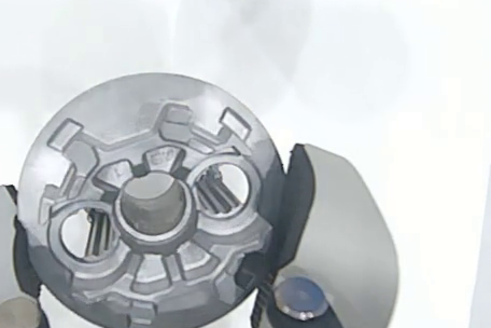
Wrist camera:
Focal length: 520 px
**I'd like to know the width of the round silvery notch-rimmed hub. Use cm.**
roughly 5.2 centimeters

